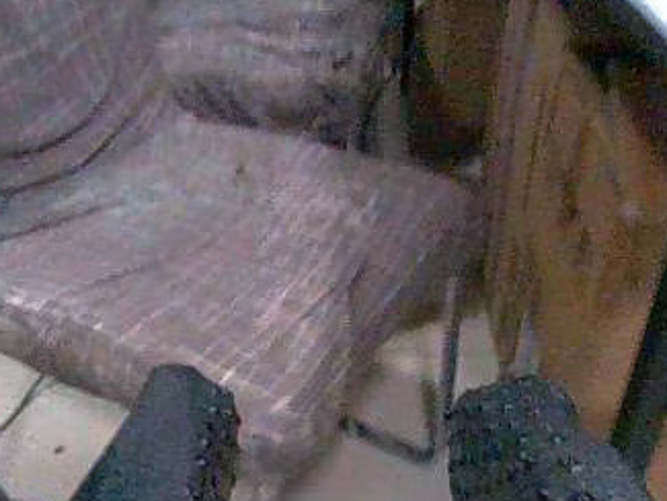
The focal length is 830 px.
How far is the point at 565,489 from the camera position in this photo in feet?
0.240

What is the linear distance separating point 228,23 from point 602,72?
57.9 cm

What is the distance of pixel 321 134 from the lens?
1062 mm

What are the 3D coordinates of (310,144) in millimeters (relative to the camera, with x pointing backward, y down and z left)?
(-903, -112, 26)

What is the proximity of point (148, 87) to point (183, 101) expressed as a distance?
131mm

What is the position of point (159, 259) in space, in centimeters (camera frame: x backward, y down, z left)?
(-74.6, 0.8, 15.8)

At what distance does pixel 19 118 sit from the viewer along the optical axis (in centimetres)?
81.7

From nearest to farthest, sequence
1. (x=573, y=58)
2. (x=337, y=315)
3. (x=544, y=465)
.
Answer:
(x=544, y=465)
(x=337, y=315)
(x=573, y=58)

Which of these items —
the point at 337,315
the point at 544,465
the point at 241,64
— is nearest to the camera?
the point at 544,465

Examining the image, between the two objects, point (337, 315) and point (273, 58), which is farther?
point (273, 58)

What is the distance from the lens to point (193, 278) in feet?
2.360

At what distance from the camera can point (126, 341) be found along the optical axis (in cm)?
65.3

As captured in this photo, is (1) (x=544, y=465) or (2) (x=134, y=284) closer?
(1) (x=544, y=465)

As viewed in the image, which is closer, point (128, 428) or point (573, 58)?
point (128, 428)

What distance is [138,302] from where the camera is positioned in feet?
2.277

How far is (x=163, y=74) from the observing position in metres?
0.964

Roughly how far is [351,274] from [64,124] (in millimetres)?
356

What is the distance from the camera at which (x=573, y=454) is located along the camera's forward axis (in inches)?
3.08

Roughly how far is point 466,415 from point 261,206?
723 mm

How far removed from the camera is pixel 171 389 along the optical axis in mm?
91

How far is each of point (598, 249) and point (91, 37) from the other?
0.550 metres

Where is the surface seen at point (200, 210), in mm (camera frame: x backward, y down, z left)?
(-812, -39, 131)
